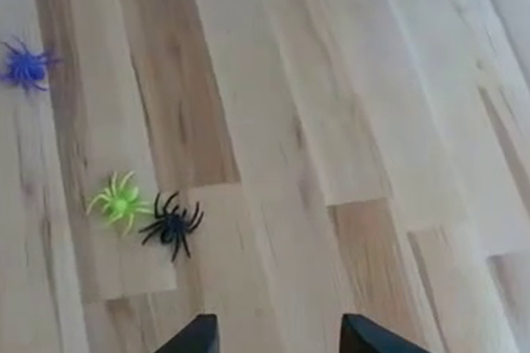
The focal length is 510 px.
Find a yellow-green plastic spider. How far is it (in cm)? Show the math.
Location: (124, 206)
Endpoints: (107, 223), (137, 186)
Size in pixels = √((137 − 107)² + (223 − 186)²) = 48 px
Actual size ≈ 2.3 cm
Depth = focal length × actual size / size in pixels = 510 × 2.3 / 48 = 24.4 cm
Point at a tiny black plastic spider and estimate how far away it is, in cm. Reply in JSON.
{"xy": [172, 225], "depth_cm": 24.8}
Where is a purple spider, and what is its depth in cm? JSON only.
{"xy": [27, 67], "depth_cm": 25.3}
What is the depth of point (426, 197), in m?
0.29
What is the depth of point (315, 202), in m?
0.27
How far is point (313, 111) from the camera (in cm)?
29.3
